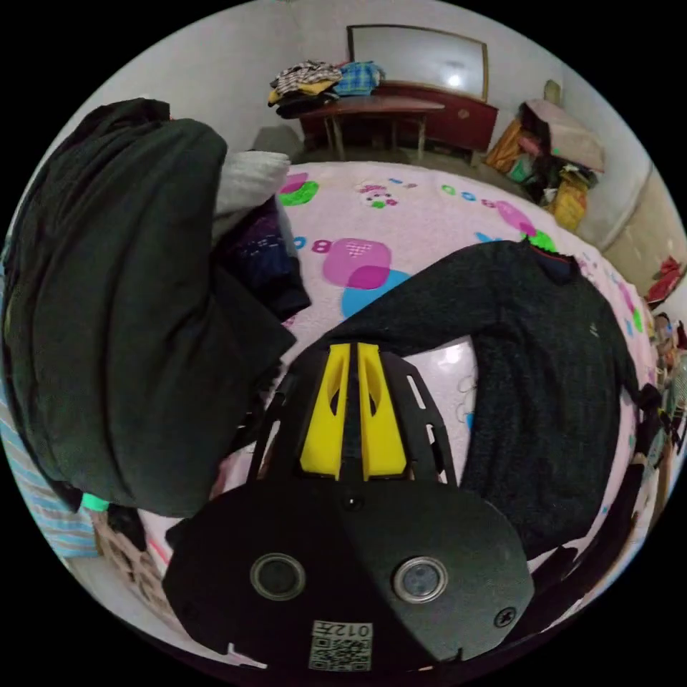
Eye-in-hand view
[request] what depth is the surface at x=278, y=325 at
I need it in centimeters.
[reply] approx. 27.0 centimeters
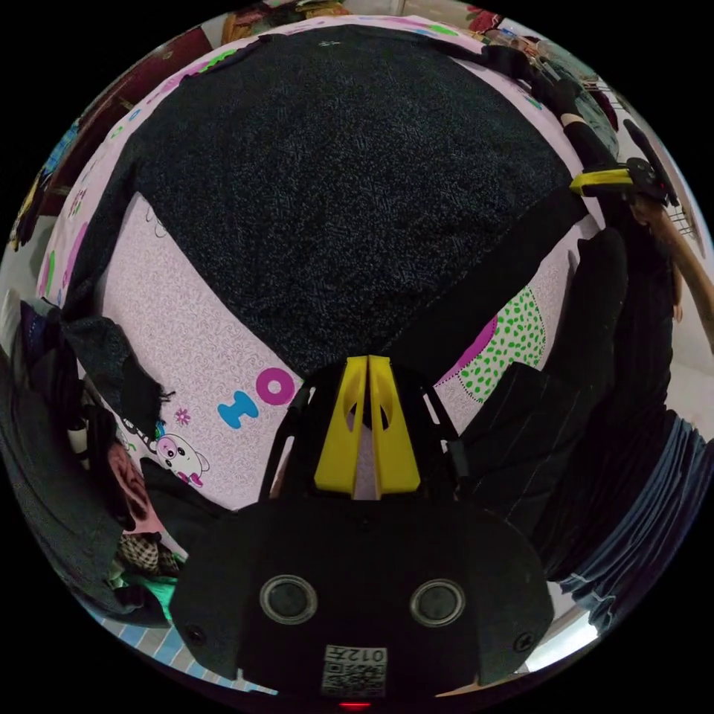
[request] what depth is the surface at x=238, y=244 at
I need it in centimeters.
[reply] approx. 16.8 centimeters
